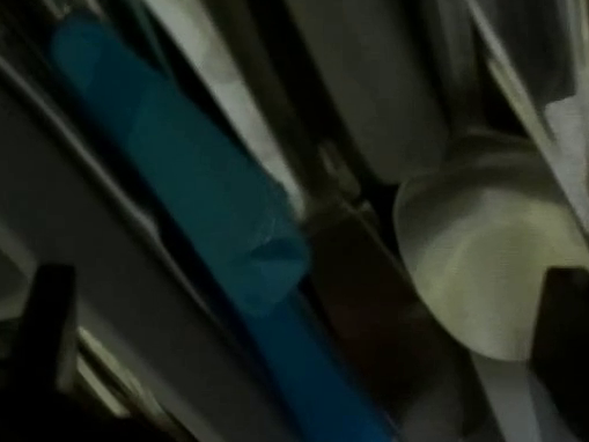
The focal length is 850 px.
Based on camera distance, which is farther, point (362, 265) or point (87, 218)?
point (362, 265)

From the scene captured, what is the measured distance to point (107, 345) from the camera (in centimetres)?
16.9

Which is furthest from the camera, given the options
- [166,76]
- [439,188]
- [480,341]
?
[480,341]

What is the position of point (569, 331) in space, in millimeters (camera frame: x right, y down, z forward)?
(47, 19, 159)

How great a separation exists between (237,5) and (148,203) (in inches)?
2.05

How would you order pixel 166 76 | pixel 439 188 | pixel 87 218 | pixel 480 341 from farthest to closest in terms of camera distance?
pixel 480 341
pixel 439 188
pixel 87 218
pixel 166 76

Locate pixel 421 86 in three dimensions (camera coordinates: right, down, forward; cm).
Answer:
(2.2, -2.4, 15.6)

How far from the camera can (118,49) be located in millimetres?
133

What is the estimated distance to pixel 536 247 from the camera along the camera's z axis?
0.629 feet

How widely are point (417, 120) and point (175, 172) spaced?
0.141ft

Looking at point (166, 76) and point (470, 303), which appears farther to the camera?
point (470, 303)

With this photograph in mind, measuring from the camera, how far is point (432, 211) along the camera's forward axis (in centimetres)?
18.7

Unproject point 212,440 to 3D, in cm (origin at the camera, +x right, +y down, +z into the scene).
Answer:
(-2.0, 5.2, 20.3)

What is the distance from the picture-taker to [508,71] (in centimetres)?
16.2

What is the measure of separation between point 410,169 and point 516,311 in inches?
2.72

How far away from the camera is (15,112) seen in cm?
14.3

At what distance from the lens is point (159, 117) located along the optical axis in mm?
143

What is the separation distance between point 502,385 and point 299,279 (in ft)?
0.230

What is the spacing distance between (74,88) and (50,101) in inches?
0.39

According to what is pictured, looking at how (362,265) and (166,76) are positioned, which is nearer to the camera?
(166,76)

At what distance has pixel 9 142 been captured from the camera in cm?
14.1

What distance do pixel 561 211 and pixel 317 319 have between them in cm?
5.6

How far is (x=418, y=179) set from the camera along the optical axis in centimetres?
18.3
